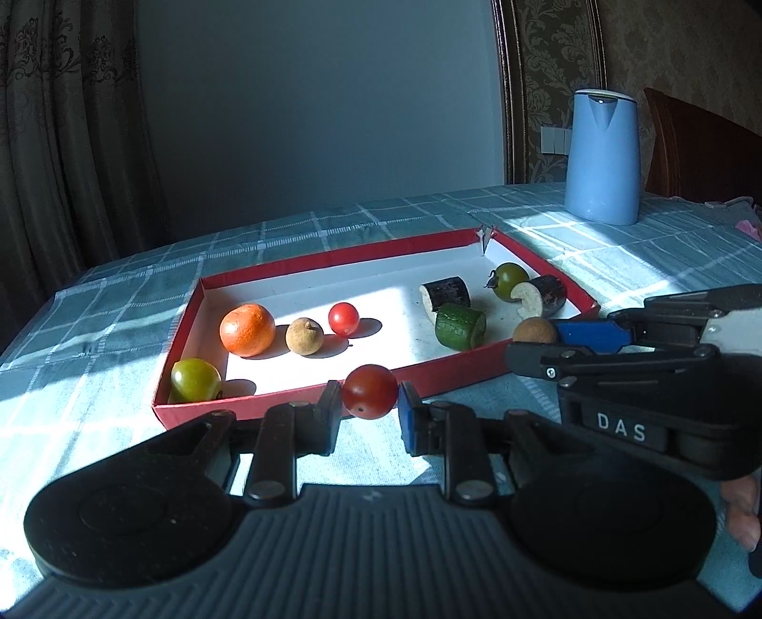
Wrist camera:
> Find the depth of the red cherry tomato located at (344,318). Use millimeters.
~270 millimeters
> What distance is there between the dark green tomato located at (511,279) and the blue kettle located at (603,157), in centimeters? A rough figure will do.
~38 centimeters
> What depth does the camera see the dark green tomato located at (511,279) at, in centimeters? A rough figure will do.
~29 centimeters
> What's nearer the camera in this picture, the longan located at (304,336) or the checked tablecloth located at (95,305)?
the longan
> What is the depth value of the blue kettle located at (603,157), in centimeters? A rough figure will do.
~46 centimeters
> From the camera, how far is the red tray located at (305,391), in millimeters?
~186 millimeters
